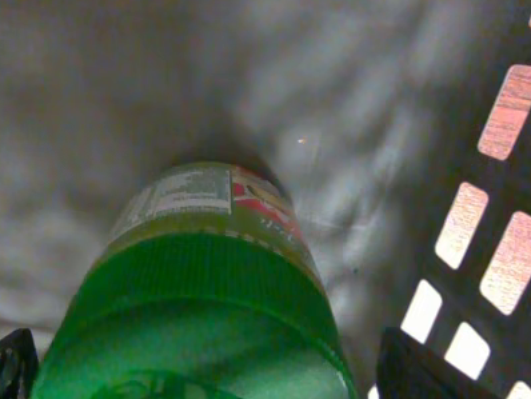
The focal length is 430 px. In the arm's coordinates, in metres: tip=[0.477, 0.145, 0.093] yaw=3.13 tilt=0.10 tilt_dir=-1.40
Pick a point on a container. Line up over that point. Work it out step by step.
Container: at (195, 348)
Spot straight below the gripper: (210, 351)
Offset right in the picture ≈ -0.002 m
Offset up in the picture ≈ 0.013 m
Picture right, in the arm's axes = (cos(yaw), sin(yaw)) = (cos(3.13), sin(3.13)) = (-1.000, 0.012)
Picture up, in the arm's axes = (-sin(yaw), cos(yaw)) = (-0.012, -1.000)
Move = offset right × picture right + offset up × picture up = -0.002 × (-1.000, 0.012) + 0.013 × (-0.012, -1.000) = (0.002, -0.013) m
Target = tip + move = (0.477, 0.145) + (0.002, -0.013) = (0.479, 0.132) m
Length of the move = √(0.002² + (-0.013)²) = 0.013 m
Lined up before moving (within 0.02 m)? 0.013 < 0.02, so yes
